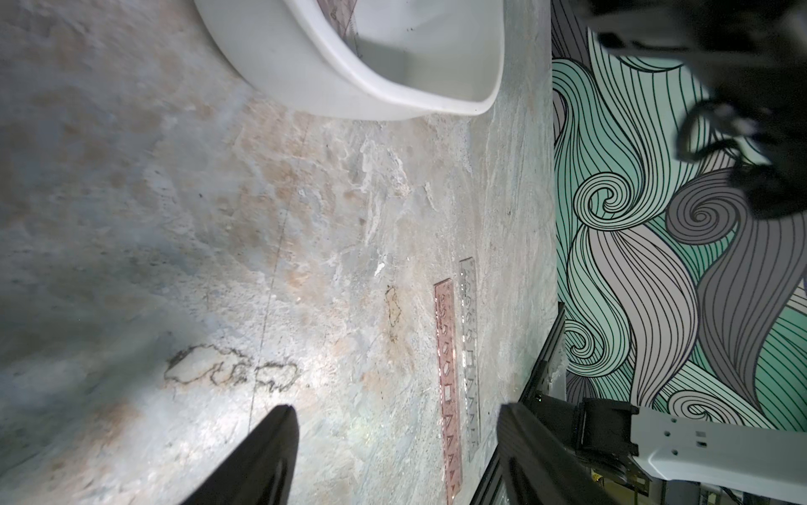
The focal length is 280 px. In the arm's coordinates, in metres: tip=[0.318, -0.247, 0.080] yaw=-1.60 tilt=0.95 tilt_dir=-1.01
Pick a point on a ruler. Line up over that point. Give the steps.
Ruler: pixel (466, 265)
Where the gripper would land: (287, 364)
Error right in the image ≈ 0.193 m
Error up in the image ≈ 0.043 m
Image right, in the arm's axes = (cos(yaw), sin(yaw)) = (cos(-1.60), sin(-1.60)) = (-0.029, -1.000)
Image up, in the arm's axes = (-sin(yaw), cos(yaw)) = (1.000, -0.029)
Move = error right · image right + error up · image up = 0.193 · (-0.029, -1.000) + 0.043 · (1.000, -0.029) = (0.037, -0.194) m
Goal = tip + move = (0.318, -0.247) + (0.037, -0.194) = (0.355, -0.441) m
Distance to move = √(0.037² + (-0.194)²) = 0.197 m
Lined up already (within 0.02 m)? 0.197 ≥ 0.02, so no
